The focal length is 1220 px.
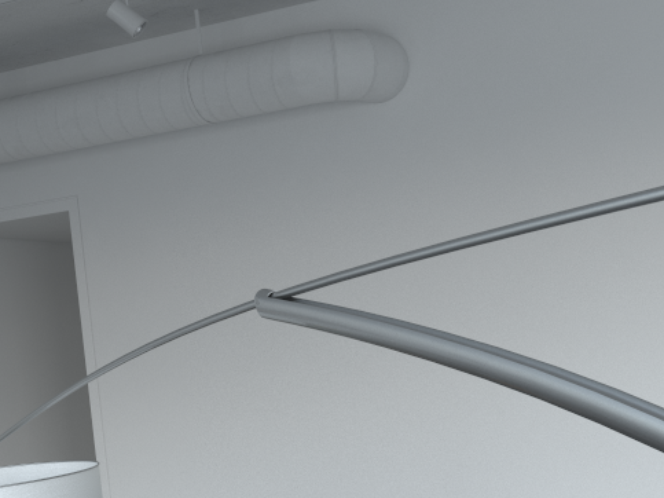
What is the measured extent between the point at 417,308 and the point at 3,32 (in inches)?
91.9

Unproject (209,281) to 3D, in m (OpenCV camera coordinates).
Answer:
(-0.60, 0.16, 6.11)

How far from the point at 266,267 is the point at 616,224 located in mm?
1736

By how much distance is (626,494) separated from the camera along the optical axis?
5150mm

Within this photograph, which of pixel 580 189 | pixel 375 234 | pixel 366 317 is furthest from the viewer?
pixel 375 234

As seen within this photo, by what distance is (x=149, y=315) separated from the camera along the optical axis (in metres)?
6.27

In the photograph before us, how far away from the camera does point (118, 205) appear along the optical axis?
6.36 metres

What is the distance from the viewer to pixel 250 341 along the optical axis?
19.7 feet

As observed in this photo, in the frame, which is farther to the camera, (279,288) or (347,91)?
(279,288)

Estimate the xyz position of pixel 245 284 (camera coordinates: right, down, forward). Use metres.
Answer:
(-0.42, 0.17, 6.02)

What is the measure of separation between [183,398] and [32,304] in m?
1.82

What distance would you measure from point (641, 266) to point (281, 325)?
5.82 ft

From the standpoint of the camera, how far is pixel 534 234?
5.36m

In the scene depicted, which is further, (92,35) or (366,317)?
(92,35)

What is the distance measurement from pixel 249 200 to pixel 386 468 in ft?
4.80

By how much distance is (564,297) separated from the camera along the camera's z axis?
17.4 feet

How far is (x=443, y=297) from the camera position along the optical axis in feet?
18.2

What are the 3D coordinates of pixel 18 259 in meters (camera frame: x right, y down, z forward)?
(-1.89, 0.07, 7.52)

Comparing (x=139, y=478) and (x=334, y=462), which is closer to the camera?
(x=334, y=462)

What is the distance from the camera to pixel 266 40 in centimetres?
598

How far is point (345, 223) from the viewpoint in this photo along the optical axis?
18.9ft

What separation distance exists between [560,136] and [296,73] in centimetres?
118

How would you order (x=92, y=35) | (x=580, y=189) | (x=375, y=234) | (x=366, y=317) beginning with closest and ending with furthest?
(x=366, y=317) < (x=580, y=189) < (x=375, y=234) < (x=92, y=35)
